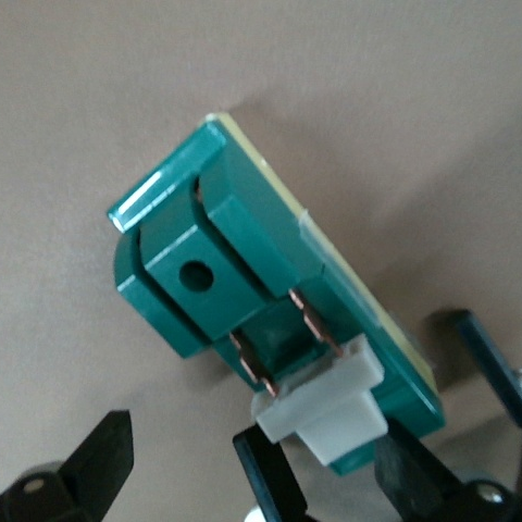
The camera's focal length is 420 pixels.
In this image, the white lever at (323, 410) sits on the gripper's right.
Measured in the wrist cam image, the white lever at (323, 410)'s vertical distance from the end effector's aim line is 23 mm up.
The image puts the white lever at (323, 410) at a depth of 119 mm.
